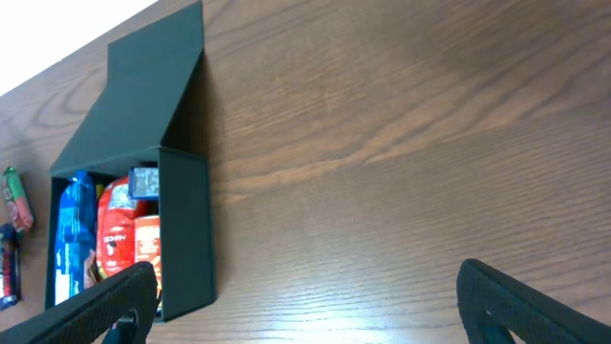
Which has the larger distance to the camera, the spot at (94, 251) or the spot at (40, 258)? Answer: The spot at (40, 258).
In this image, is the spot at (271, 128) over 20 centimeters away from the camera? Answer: Yes.
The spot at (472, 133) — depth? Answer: Roughly 29.1 centimeters.
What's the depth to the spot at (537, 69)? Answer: Roughly 27.8 centimeters.
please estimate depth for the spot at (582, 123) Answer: Roughly 25.9 centimeters.
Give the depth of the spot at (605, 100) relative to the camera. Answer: Roughly 25.6 centimeters.
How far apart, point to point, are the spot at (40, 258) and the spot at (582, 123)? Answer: Roughly 74.7 centimeters.
